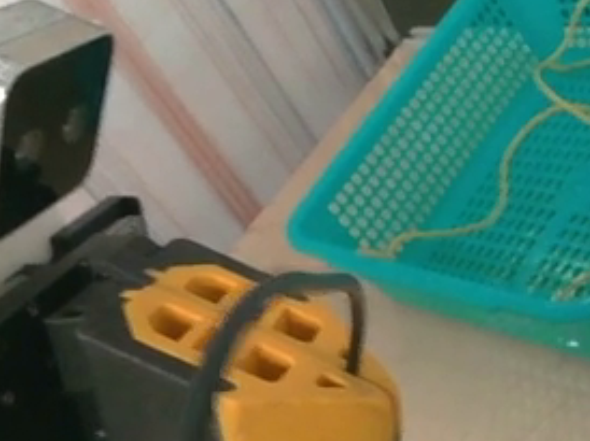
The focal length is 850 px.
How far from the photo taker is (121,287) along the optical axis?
0.200 meters

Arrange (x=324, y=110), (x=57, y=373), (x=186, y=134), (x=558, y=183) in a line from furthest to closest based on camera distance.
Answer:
(x=324, y=110) → (x=186, y=134) → (x=558, y=183) → (x=57, y=373)

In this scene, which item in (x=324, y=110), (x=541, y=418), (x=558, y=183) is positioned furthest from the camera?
(x=324, y=110)

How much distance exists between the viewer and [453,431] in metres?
0.584

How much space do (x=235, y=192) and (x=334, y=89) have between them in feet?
0.573

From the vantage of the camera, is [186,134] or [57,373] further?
[186,134]

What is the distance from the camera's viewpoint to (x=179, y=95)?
0.860m

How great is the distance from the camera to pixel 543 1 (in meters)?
0.765

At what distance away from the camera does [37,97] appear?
0.170m

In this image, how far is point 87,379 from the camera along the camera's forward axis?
191 mm

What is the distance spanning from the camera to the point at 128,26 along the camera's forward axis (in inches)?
31.76

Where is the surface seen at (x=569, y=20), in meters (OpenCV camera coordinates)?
(0.233, -0.171, 0.767)

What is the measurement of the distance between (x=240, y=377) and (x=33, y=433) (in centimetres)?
5.4

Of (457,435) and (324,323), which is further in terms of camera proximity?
(457,435)

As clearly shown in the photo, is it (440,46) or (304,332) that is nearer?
(304,332)

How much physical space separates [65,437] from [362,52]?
848 mm

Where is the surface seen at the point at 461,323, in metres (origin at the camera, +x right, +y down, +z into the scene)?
(0.121, 0.077, 0.644)

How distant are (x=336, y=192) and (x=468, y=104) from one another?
6.21 inches

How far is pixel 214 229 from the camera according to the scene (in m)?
0.920

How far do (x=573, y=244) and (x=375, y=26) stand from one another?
0.431 meters

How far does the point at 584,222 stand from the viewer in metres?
0.647

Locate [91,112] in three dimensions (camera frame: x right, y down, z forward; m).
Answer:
(-0.048, -0.025, 0.196)

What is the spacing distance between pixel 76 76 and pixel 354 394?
0.301ft
